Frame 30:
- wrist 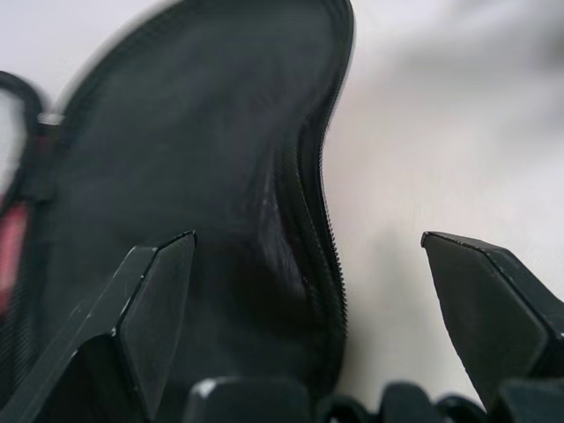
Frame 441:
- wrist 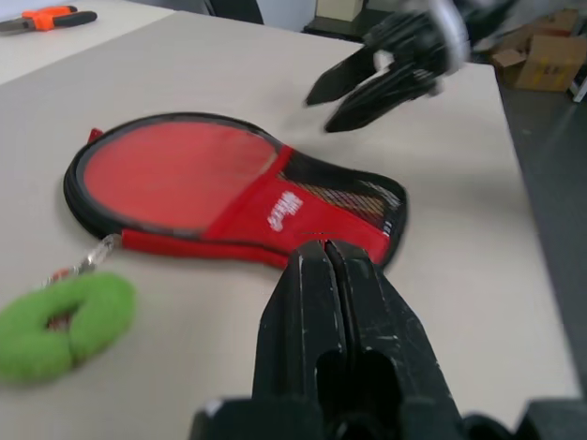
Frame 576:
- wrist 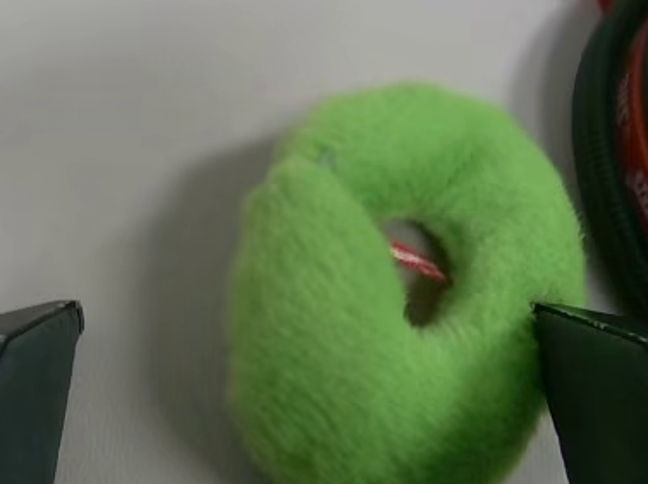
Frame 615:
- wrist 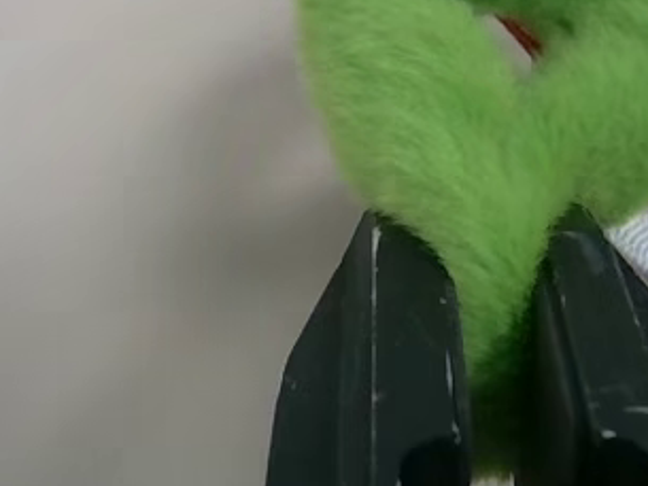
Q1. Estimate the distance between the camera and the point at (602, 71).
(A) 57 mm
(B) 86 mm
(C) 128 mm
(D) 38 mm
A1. B

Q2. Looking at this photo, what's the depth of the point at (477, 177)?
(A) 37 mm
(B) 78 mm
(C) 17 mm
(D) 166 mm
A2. B

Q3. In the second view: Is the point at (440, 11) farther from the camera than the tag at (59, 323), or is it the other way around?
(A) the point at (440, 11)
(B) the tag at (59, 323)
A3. A

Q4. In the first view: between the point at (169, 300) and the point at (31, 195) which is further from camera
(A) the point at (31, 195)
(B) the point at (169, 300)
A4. A

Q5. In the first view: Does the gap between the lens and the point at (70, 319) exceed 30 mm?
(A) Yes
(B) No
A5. A

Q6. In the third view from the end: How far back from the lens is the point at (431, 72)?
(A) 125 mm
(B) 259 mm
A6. B

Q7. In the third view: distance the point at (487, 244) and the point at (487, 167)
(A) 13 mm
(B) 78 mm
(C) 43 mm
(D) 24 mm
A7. A

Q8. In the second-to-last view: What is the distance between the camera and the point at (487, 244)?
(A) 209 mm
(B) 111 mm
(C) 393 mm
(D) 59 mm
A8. B

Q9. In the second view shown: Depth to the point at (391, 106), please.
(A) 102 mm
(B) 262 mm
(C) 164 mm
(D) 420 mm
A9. B

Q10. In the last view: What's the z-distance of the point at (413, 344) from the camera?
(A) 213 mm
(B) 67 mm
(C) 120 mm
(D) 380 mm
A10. B

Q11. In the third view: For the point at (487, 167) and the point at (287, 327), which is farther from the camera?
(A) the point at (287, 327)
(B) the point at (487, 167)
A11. B

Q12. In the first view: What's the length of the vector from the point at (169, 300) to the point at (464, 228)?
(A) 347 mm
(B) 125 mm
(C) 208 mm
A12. B

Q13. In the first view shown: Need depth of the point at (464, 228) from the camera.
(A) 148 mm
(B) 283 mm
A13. A

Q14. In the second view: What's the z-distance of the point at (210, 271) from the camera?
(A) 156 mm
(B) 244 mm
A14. B

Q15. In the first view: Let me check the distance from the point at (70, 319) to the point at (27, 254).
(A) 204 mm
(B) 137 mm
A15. B

